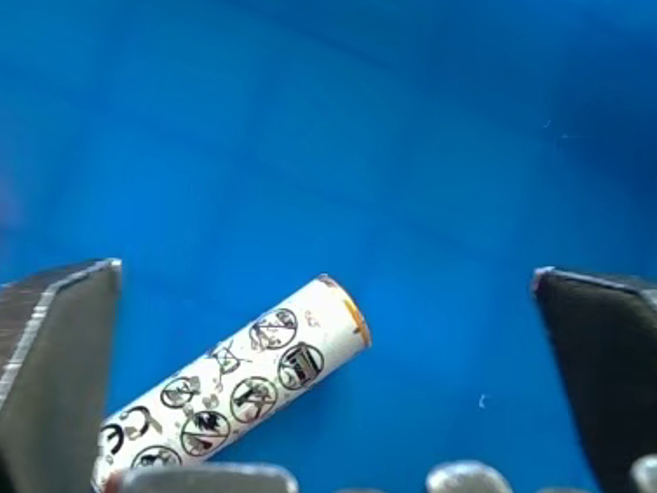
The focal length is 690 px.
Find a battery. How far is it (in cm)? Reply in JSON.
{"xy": [232, 380], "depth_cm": 12.6}
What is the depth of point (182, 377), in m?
0.127
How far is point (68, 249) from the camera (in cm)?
13.0
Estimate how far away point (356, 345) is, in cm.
12.9
